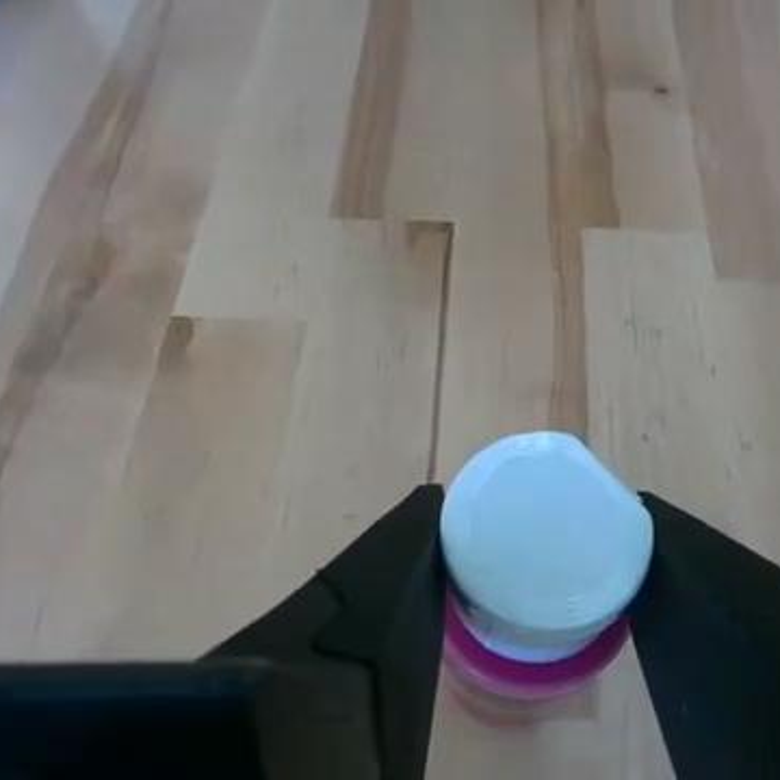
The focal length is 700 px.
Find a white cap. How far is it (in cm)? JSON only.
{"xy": [542, 518], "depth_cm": 8.7}
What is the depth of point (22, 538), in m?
0.187
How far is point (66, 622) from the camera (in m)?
0.176
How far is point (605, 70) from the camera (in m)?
0.283
